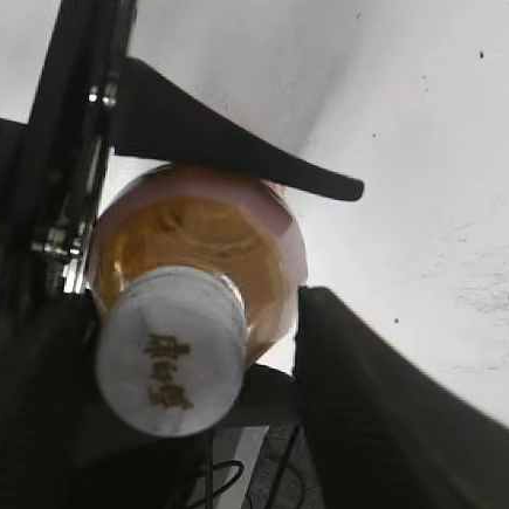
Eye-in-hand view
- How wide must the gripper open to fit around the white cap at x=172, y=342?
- Looks like 2.8 centimetres.
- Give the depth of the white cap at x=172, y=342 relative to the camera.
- Its depth is about 10.7 centimetres.
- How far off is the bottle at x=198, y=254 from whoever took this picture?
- Roughly 14.0 centimetres.
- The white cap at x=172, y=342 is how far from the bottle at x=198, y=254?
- roughly 3.6 centimetres
